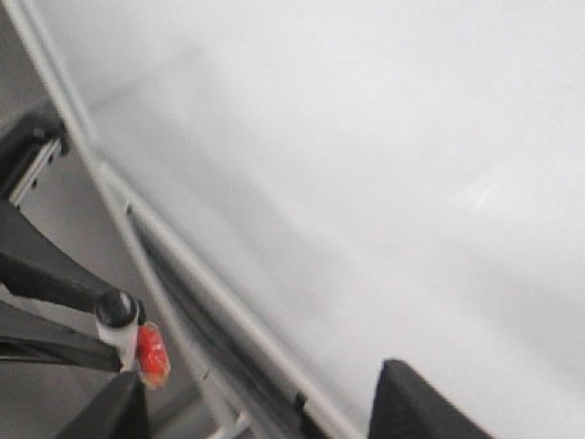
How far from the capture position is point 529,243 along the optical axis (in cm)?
20.8

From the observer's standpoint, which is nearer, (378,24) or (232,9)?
(378,24)

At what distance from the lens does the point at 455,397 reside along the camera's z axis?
30.2 centimetres

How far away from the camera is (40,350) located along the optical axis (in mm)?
226

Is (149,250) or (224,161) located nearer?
(224,161)

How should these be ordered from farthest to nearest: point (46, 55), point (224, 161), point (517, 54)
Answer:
point (46, 55) > point (224, 161) > point (517, 54)

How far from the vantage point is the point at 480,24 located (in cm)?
17.9

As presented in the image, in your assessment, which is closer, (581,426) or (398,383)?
(398,383)

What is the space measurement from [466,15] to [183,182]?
1.159 feet

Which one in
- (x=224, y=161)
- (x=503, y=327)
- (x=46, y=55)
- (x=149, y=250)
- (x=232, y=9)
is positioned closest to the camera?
(x=503, y=327)

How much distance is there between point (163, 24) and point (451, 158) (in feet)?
0.734

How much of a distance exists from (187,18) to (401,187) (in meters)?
0.164

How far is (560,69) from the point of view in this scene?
0.167 m

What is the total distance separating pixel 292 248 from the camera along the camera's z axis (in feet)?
1.238

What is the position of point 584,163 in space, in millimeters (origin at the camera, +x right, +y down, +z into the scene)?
(78, -15, 175)

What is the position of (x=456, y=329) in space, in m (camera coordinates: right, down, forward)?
(0.069, 0.047, 0.269)

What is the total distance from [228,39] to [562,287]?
19.1 centimetres

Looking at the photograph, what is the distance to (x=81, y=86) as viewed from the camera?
68.4 cm

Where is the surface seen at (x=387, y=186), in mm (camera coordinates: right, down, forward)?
(38, -13, 257)

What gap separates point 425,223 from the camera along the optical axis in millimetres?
248

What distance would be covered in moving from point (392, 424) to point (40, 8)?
662 millimetres

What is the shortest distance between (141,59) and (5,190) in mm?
214

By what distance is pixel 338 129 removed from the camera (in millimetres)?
266
